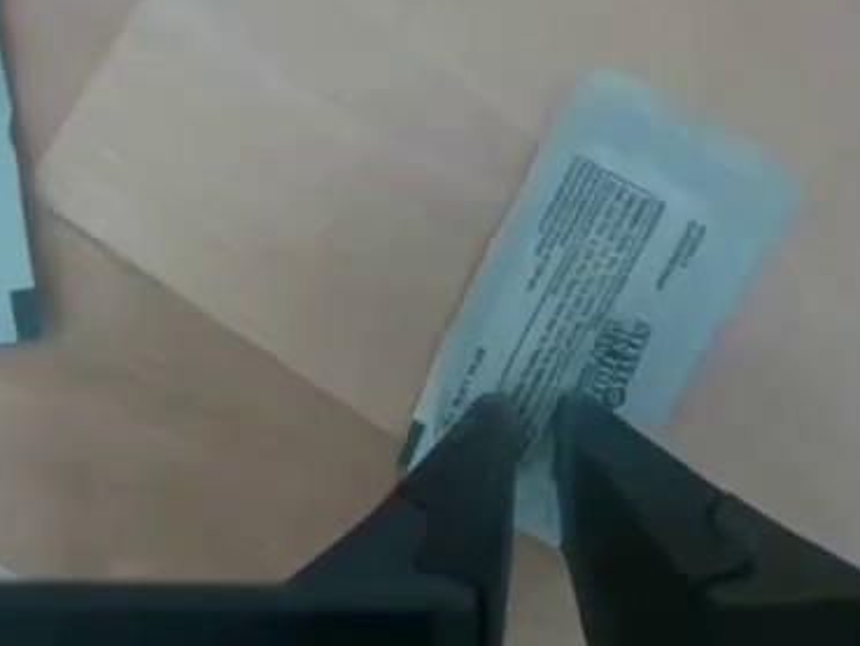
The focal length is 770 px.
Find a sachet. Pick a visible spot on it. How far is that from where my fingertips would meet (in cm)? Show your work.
Where the fingertips would meet: pixel (534, 453), depth ~ 10.9 cm
Sachet: pixel (616, 274), depth ~ 10.1 cm
Ahead = object depth - fingertip depth = 10.1 - 10.9 = -0.8 cm
Right of the fingertips ~ 1.0 cm
Down from the fingertips ~ -2.5 cm
Straight-line distance = sqrt(ahead**2 + right**2 + down**2) = sqrt((-0.8)**2 + 1.0**2 + (-2.5)**2) = 2.8 cm
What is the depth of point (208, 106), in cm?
9.6
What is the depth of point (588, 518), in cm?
9.3
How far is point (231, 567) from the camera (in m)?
0.102
